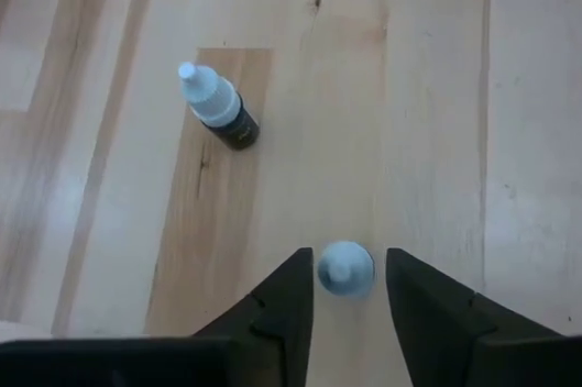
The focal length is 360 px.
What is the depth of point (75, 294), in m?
0.157
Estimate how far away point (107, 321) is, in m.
0.152
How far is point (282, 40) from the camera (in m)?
0.168
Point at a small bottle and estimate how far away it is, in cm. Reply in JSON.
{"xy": [212, 98], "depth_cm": 12.2}
